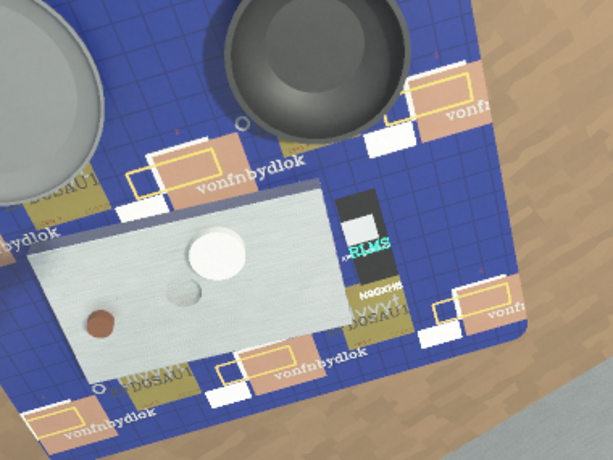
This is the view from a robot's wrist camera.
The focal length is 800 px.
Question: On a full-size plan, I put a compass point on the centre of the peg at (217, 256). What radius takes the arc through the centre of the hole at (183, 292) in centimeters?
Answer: 3.9

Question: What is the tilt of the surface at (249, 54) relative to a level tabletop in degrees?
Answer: 36

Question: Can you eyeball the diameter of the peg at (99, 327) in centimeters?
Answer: 1.7

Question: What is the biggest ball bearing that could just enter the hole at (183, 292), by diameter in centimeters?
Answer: 2.4

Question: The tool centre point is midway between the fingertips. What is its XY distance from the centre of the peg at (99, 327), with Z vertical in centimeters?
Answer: 24.9

